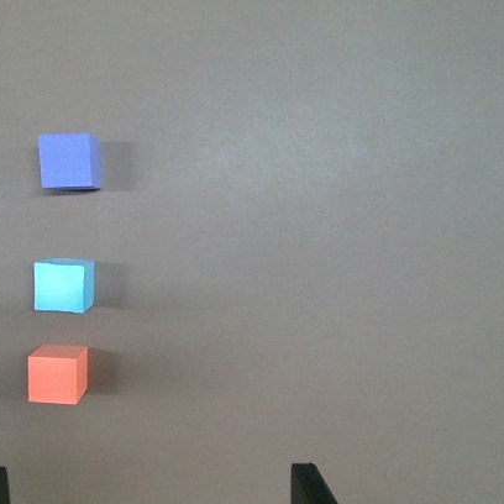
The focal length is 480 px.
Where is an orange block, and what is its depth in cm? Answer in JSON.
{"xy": [57, 367], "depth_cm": 60.2}
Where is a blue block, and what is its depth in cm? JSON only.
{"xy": [71, 159], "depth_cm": 55.0}
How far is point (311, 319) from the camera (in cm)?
63.8
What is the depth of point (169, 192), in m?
0.613
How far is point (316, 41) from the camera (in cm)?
57.2
